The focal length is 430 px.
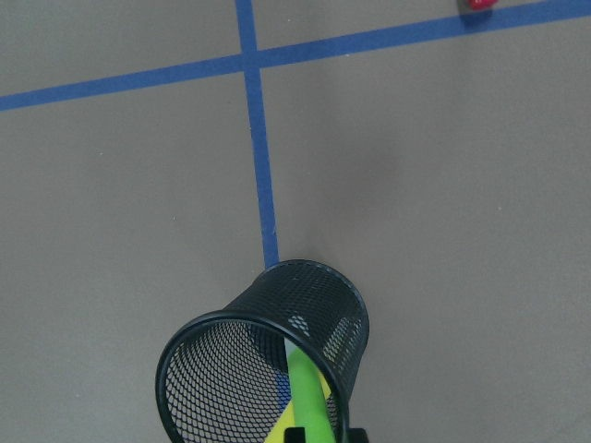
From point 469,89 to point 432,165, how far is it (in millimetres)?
43

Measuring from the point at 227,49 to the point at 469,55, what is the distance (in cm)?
13.7

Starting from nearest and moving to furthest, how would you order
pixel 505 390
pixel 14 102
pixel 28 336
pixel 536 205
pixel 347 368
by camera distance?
pixel 347 368
pixel 536 205
pixel 505 390
pixel 14 102
pixel 28 336

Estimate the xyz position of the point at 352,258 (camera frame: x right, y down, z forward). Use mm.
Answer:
(34, 22, 259)

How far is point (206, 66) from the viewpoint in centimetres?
26.3

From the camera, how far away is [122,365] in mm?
329

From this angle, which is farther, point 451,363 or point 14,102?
point 14,102

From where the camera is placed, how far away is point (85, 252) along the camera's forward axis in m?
0.318

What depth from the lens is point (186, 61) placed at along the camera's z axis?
0.266 m

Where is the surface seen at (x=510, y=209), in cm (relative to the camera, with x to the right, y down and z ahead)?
(11.5, -0.7, 22.9)

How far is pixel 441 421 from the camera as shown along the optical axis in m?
0.263

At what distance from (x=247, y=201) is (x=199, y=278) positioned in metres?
0.066

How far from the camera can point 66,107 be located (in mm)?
298

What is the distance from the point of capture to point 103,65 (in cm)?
28.3

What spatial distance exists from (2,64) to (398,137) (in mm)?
286

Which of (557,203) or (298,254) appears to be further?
(298,254)

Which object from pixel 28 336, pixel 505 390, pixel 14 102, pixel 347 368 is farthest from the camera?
pixel 28 336

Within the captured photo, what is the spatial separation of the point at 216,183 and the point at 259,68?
75 millimetres

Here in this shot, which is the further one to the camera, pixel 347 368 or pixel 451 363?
pixel 451 363

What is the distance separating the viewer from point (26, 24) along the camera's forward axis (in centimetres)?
29.5

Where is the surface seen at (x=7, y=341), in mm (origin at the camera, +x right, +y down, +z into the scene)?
(-243, 100, 361)

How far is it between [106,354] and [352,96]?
264 millimetres

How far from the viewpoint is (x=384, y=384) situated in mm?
269
